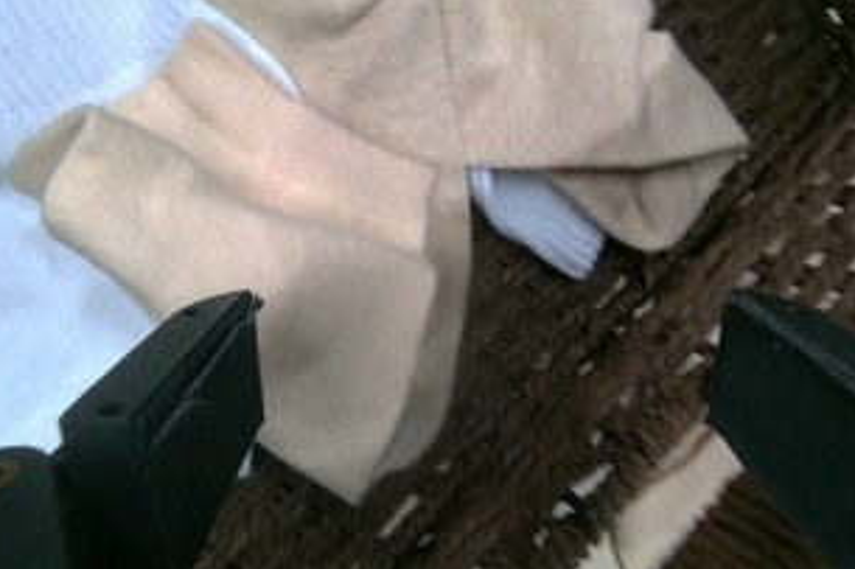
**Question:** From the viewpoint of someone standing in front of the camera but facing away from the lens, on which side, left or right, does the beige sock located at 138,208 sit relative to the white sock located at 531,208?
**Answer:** left

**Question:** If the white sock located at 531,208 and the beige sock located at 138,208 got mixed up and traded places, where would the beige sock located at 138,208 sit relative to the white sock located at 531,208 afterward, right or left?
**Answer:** right

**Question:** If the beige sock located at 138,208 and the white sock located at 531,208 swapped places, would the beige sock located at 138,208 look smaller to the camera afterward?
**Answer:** yes

